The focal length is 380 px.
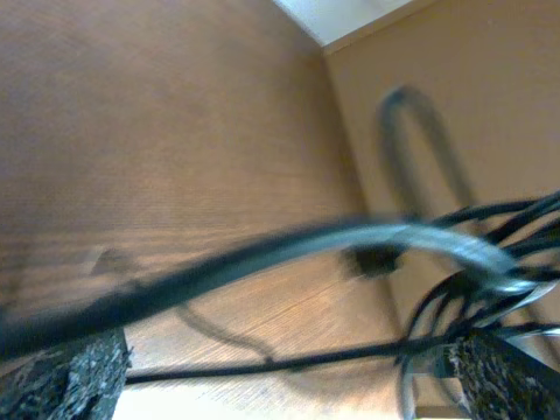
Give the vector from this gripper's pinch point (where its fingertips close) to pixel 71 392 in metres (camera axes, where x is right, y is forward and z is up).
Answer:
(-0.044, -0.021, -0.001)

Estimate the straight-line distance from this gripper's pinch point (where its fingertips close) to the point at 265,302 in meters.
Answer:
0.30

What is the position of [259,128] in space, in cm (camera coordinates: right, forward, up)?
(-2.5, 48.3, 10.3)

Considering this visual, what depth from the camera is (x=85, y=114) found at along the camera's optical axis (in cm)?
26.8

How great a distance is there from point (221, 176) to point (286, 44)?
0.37 meters

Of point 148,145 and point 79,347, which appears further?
point 148,145

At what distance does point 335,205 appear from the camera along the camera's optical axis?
64.2 centimetres

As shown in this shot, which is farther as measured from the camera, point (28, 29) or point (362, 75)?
point (362, 75)

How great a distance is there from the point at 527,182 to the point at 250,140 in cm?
53.8

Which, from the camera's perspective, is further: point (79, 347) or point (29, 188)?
point (29, 188)

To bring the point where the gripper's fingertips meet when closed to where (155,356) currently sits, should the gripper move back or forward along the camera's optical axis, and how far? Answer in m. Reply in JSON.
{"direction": "forward", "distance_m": 0.167}

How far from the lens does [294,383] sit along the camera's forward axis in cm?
39.4

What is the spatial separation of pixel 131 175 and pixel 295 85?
0.42 metres

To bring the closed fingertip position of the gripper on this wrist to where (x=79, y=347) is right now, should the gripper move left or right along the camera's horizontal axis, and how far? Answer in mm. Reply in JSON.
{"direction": "left", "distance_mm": 45}

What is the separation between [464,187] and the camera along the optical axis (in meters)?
0.73

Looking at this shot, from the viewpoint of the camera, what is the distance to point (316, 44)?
0.81 m

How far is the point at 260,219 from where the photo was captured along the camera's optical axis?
16.76 inches

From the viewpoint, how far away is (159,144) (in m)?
0.32

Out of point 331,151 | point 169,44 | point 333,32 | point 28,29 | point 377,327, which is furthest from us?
point 333,32

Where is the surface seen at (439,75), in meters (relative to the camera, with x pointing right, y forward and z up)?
(0.324, 0.751, 0.274)

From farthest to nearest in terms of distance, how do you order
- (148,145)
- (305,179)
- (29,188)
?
(305,179), (148,145), (29,188)

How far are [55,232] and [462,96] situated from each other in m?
0.74

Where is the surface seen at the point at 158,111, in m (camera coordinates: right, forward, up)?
(-0.104, 0.332, 0.085)

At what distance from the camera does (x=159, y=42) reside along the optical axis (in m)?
0.36

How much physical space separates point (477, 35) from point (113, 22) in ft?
2.24

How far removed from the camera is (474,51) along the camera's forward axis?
0.72 m

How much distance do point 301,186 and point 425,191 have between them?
0.35m
